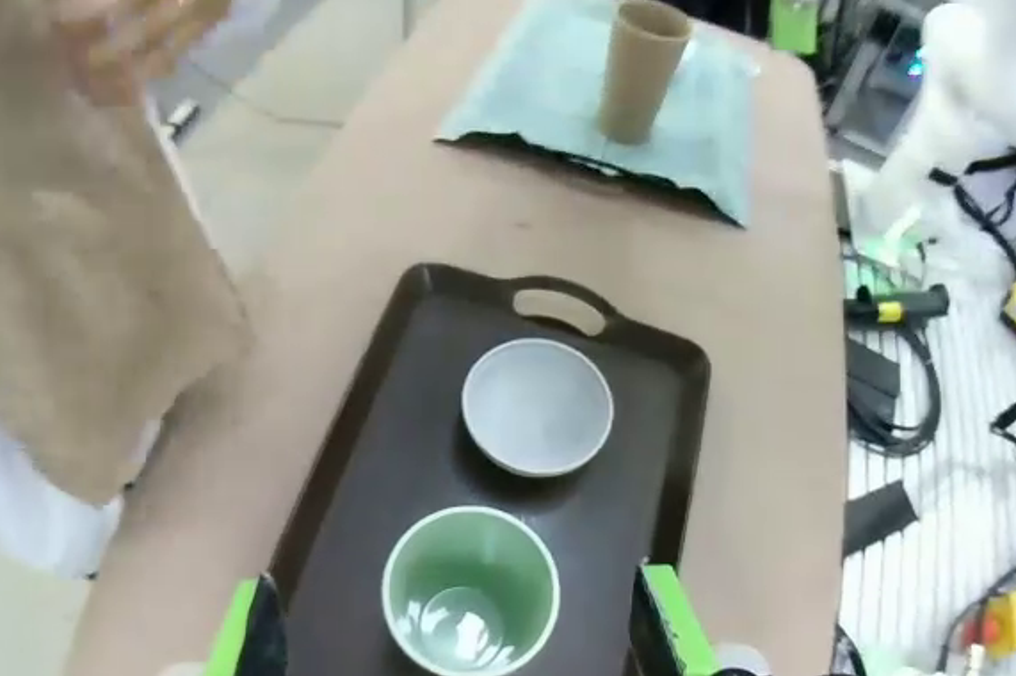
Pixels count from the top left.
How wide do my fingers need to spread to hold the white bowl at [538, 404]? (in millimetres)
115 millimetres wide.

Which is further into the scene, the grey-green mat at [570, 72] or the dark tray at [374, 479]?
The grey-green mat sits farther back.

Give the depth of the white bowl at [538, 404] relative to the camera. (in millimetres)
525 millimetres, roughly.

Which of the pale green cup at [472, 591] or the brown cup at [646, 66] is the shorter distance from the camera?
The pale green cup is closer to the camera.

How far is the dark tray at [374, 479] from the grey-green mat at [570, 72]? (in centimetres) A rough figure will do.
I get 60 centimetres.

